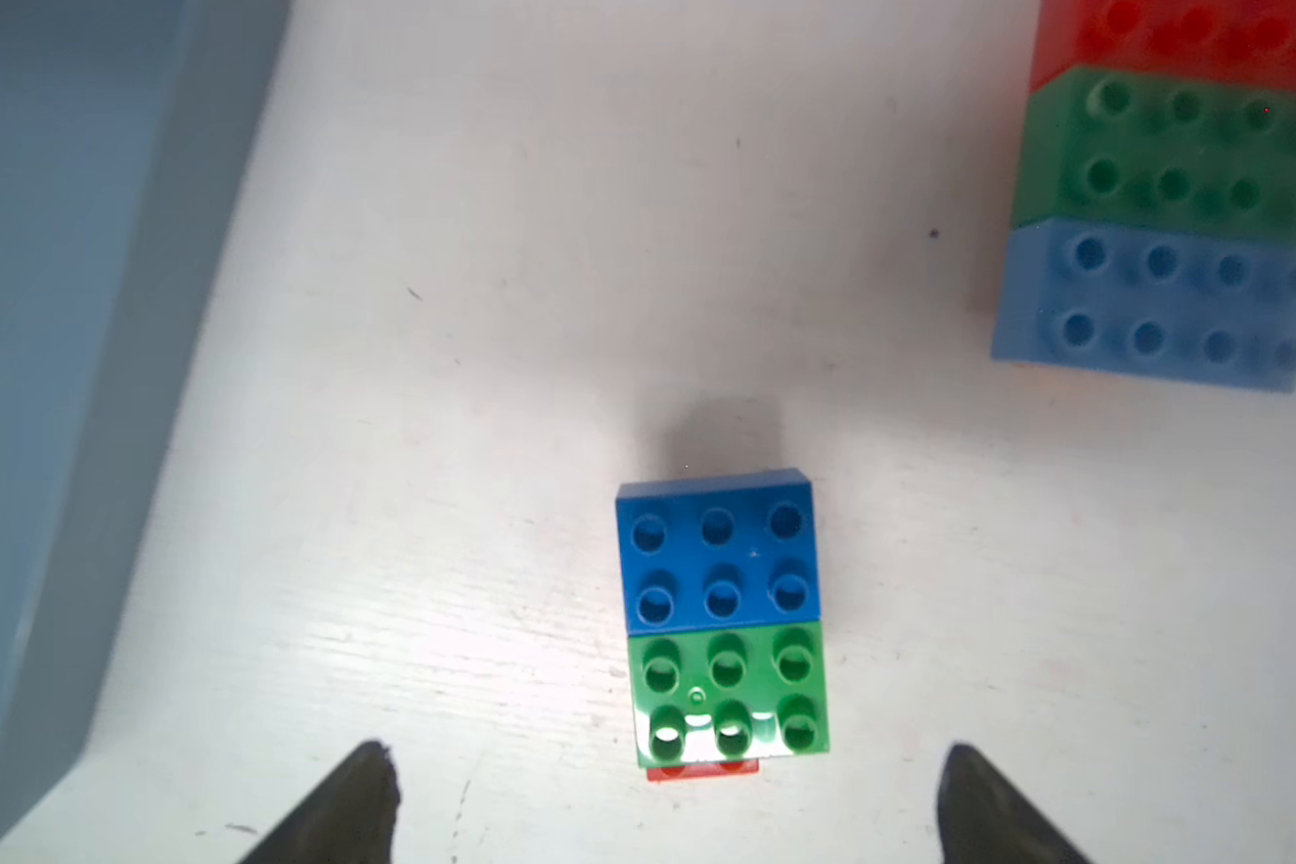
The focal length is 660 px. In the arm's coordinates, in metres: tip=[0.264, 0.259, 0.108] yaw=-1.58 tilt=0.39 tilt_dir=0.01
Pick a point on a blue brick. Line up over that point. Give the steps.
Blue brick: at (717, 542)
Where the gripper would land: (657, 614)
Gap right in the picture ≈ 0.014 m
Gap up in the picture ≈ 0.016 m
Picture right, in the arm's axes = (cos(yaw), sin(yaw)) = (cos(-1.58), sin(-1.58)) = (-0.009, -1.000)
Picture up, in the arm's axes = (-sin(yaw), cos(yaw)) = (1.000, -0.009)
Move = gap right × picture right + gap up × picture up = 0.014 × (-0.009, -1.000) + 0.016 × (1.000, -0.009) = (0.016, -0.014) m
Goal = tip + move = (0.264, 0.259) + (0.016, -0.014) = (0.280, 0.245) m
Length of the move = √(0.016² + (-0.014)²) = 0.021 m
Lined up before the move (within 0.02 m)? 0.021 ≥ 0.02, so no
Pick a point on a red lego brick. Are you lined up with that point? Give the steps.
Red lego brick: at (1231, 4)
Where the gripper would land: (657, 614)
Gap right in the picture ≈ 0.128 m
Gap up in the picture ≈ 0.131 m
Picture right, in the arm's axes = (cos(yaw), sin(yaw)) = (cos(-1.58), sin(-1.58)) = (-0.009, -1.000)
Picture up, in the arm's axes = (-sin(yaw), cos(yaw)) = (1.000, -0.009)
Move = gap right × picture right + gap up × picture up = 0.128 × (-0.009, -1.000) + 0.131 × (1.000, -0.009) = (0.130, -0.129) m
Goal = tip + move = (0.264, 0.259) + (0.130, -0.129) = (0.394, 0.130) m
Length of the move = √(0.130² + (-0.129)²) = 0.183 m
Lined up (within 0.02 m)? 0.183 ≥ 0.02, so no
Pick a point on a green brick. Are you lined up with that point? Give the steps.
Green brick: at (1140, 151)
Where the gripper would land: (657, 614)
Gap right in the picture ≈ 0.109 m
Gap up in the picture ≈ 0.102 m
Picture right, in the arm's axes = (cos(yaw), sin(yaw)) = (cos(-1.58), sin(-1.58)) = (-0.009, -1.000)
Picture up, in the arm's axes = (-sin(yaw), cos(yaw)) = (1.000, -0.009)
Move = gap right × picture right + gap up × picture up = 0.109 × (-0.009, -1.000) + 0.102 × (1.000, -0.009) = (0.101, -0.110) m
Goal = tip + move = (0.264, 0.259) + (0.101, -0.110) = (0.365, 0.149) m
Length of the move = √(0.101² + (-0.110)²) = 0.149 m
Lined up (within 0.02 m)? 0.149 ≥ 0.02, so no
